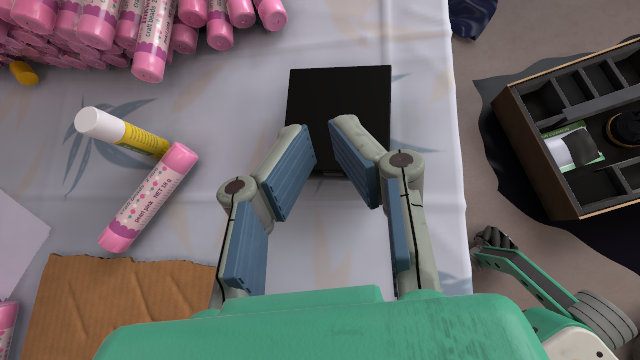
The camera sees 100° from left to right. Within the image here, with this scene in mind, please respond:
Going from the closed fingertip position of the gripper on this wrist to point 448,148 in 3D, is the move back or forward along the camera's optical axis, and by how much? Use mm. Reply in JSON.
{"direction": "forward", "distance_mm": 106}

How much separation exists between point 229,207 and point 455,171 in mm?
198

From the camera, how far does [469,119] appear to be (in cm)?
90.1

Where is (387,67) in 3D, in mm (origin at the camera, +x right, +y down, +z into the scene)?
(53, -89, 213)

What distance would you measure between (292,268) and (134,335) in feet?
0.64

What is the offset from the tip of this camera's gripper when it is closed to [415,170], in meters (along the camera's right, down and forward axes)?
(0.029, 0.010, -0.041)

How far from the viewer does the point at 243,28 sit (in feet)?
0.97

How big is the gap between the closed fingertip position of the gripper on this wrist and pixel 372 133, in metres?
0.09

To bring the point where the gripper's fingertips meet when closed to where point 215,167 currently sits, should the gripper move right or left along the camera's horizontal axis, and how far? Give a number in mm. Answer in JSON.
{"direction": "left", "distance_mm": 105}

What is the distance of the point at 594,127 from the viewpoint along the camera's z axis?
2.588ft

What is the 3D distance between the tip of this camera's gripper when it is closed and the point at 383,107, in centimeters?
10.3

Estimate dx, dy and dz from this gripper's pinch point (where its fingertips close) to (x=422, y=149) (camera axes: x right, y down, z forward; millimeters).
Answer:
(89, -13, 110)

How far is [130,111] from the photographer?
0.988 ft

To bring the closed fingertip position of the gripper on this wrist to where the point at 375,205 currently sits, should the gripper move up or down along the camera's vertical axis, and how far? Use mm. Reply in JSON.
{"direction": "down", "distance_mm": 23}

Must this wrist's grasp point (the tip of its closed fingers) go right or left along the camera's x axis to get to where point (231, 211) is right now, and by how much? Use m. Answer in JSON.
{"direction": "left", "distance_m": 0.030}

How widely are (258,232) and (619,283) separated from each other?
110.0cm

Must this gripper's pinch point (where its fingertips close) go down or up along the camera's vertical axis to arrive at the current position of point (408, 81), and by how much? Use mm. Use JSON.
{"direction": "up", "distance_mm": 78}

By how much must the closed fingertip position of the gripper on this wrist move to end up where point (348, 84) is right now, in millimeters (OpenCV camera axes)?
(22, -63, 90)

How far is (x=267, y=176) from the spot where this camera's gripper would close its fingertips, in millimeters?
35

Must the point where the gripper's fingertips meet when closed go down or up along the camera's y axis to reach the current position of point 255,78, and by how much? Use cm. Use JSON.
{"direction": "up", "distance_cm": 9.2}
